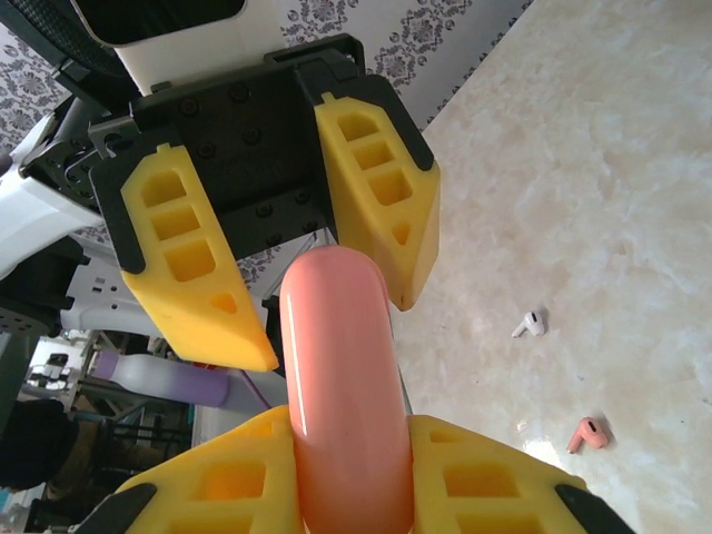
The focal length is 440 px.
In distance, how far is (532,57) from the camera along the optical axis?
524mm

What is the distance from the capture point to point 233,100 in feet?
0.45

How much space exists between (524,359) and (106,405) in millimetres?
3436

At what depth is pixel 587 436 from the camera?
31.5 cm

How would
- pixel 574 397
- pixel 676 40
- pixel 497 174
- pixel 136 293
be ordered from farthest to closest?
pixel 497 174, pixel 676 40, pixel 574 397, pixel 136 293

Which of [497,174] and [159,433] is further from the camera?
[159,433]

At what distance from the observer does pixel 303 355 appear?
3.10 inches

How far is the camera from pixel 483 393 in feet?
1.35

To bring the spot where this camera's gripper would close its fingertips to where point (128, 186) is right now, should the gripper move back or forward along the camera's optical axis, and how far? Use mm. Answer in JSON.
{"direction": "forward", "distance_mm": 21}

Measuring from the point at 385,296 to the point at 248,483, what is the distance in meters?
0.04

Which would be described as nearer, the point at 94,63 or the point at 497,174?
the point at 94,63

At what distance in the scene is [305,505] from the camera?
7.2 centimetres

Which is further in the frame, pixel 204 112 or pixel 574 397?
pixel 574 397

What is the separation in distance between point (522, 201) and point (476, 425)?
231 mm

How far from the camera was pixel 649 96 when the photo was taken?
384 mm

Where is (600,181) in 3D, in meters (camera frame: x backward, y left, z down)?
(-0.393, -0.221, -0.081)

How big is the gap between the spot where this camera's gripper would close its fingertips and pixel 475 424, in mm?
350

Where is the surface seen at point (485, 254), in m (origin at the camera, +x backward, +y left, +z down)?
(-0.473, -0.140, -0.019)

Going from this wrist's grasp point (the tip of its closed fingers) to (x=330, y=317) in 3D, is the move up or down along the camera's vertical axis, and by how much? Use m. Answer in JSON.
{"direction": "up", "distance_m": 0.027}

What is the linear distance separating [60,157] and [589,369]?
15.30 inches

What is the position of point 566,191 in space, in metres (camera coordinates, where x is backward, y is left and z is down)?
(-0.418, -0.202, -0.077)

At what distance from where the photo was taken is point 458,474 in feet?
0.23

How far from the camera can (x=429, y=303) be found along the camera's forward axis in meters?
0.52

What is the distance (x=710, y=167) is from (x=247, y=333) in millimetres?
379

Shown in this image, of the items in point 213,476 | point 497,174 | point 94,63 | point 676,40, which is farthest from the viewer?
point 497,174

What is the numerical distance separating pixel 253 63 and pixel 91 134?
0.183 ft

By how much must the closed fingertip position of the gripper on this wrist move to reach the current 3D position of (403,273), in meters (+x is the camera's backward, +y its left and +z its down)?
(-0.015, -0.011, -0.035)
